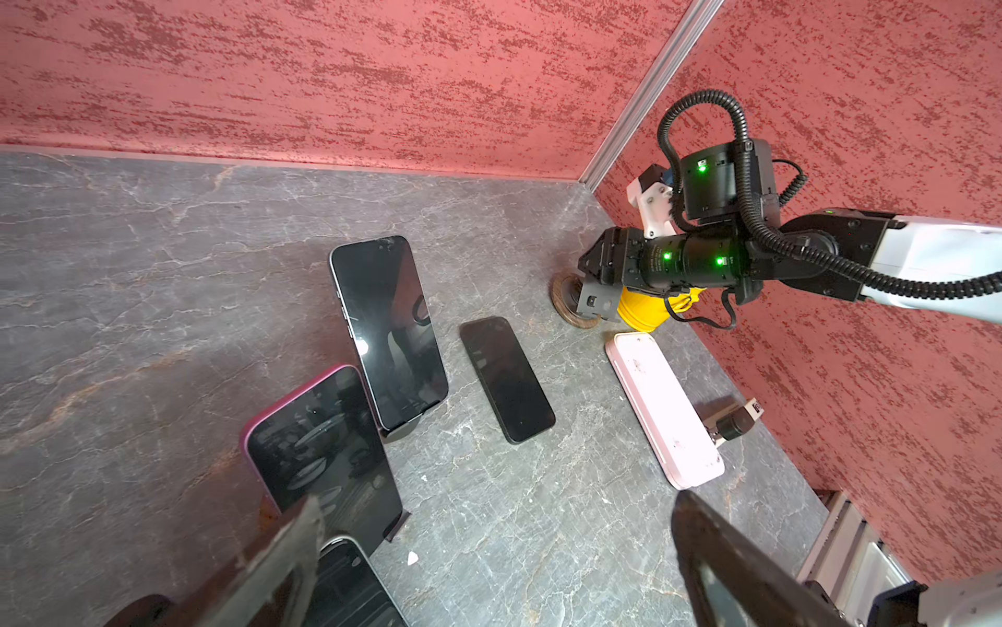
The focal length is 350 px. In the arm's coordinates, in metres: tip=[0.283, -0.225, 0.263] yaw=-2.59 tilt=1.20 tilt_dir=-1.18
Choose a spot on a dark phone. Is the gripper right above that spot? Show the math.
Dark phone: at (509, 382)
Going straight down, the gripper lands at: (365, 593)
Error right in the image ≈ 0.123 m
Error up in the image ≈ 0.192 m
Image right, in the arm's axes = (cos(yaw), sin(yaw)) = (cos(-2.59), sin(-2.59)) = (-0.852, -0.524)
Image up, in the arm's axes = (-sin(yaw), cos(yaw)) = (0.524, -0.852)
Move = error right × image right + error up × image up = 0.123 × (-0.852, -0.524) + 0.192 × (0.524, -0.852) = (-0.004, -0.228) m
Target = tip + move = (0.283, -0.225) + (-0.004, -0.228) = (0.279, -0.453) m
Length of the move = √((-0.004)² + (-0.228)²) = 0.228 m
Lined up (within 0.02 m)? 0.228 ≥ 0.02, so no
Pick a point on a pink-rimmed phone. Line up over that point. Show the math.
Pink-rimmed phone: at (311, 442)
Going straight down, the gripper lands at: (365, 593)
Error right in the image ≈ -0.060 m
Error up in the image ≈ 0.059 m
Image right, in the arm's axes = (cos(yaw), sin(yaw)) = (cos(-2.59), sin(-2.59)) = (-0.852, -0.524)
Image up, in the arm's axes = (-sin(yaw), cos(yaw)) = (0.524, -0.852)
Move = error right × image right + error up × image up = -0.060 × (-0.852, -0.524) + 0.059 × (0.524, -0.852) = (0.082, -0.019) m
Target = tip + move = (0.283, -0.225) + (0.082, -0.019) = (0.365, -0.244) m
Length of the move = √(0.082² + (-0.019)²) = 0.084 m
Lined up to begin with (within 0.02 m)? 0.084 ≥ 0.02, so no
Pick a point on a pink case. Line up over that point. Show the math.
Pink case: at (680, 440)
Going straight down, the gripper lands at: (365, 593)
Error right in the image ≈ 0.353 m
Error up in the image ≈ 0.150 m
Image right, in the arm's axes = (cos(yaw), sin(yaw)) = (cos(-2.59), sin(-2.59)) = (-0.852, -0.524)
Image up, in the arm's axes = (-sin(yaw), cos(yaw)) = (0.524, -0.852)
Move = error right × image right + error up × image up = 0.353 × (-0.852, -0.524) + 0.150 × (0.524, -0.852) = (-0.222, -0.313) m
Target = tip + move = (0.283, -0.225) + (-0.222, -0.313) = (0.061, -0.538) m
Length of the move = √((-0.222)² + (-0.313)²) = 0.384 m
Lined up to begin with (within 0.02 m)? 0.384 ≥ 0.02, so no
